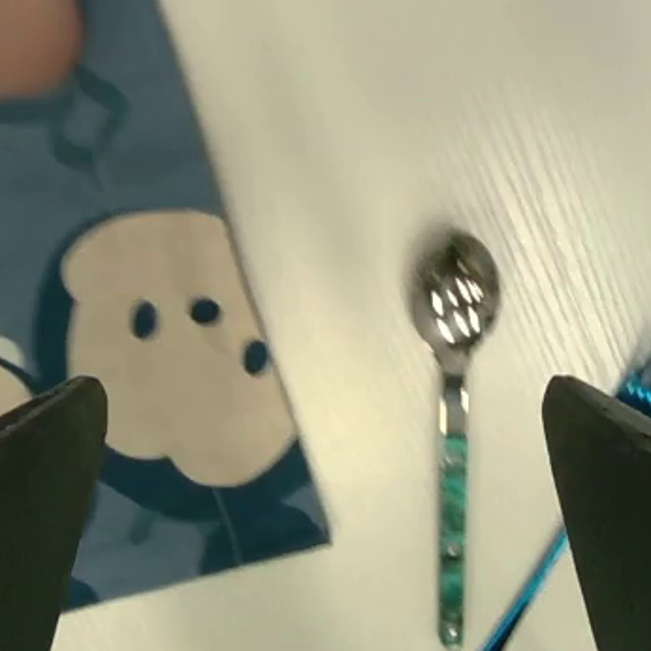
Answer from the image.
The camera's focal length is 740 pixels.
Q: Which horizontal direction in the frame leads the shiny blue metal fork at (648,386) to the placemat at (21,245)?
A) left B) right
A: A
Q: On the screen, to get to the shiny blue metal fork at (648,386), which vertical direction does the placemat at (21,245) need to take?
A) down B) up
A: A
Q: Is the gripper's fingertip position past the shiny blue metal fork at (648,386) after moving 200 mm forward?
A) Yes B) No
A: A
